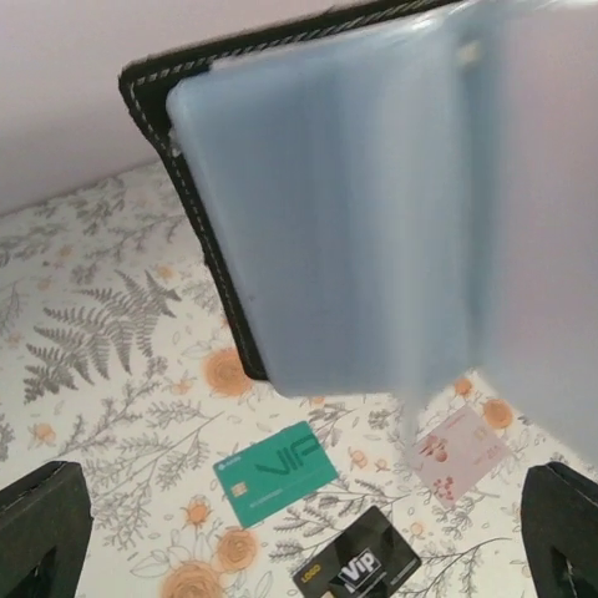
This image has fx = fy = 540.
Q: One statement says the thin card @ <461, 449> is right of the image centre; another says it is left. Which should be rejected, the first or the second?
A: The second.
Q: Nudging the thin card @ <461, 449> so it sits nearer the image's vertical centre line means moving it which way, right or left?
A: Left.
